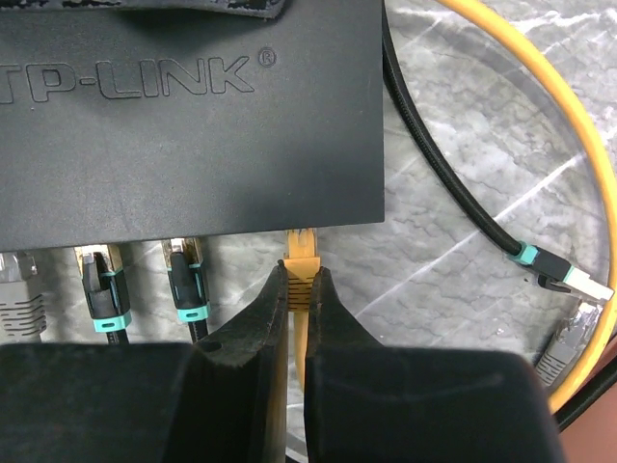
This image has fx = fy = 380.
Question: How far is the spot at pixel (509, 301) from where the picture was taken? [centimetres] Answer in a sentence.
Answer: The spot at pixel (509, 301) has a depth from the camera of 17.2 centimetres.

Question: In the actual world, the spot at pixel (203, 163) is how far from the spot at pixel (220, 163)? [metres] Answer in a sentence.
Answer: The direct distance between the spot at pixel (203, 163) and the spot at pixel (220, 163) works out to 0.005 metres.

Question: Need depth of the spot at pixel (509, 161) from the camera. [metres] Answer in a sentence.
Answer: Along the camera's viewing axis, the spot at pixel (509, 161) is 0.157 metres out.

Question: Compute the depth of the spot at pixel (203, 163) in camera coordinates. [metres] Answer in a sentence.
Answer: The estimated depth of the spot at pixel (203, 163) from the camera is 0.117 metres.

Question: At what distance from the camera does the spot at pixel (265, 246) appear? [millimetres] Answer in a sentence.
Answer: The estimated depth of the spot at pixel (265, 246) from the camera is 153 millimetres.

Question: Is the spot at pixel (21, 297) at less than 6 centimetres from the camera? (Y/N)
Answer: N

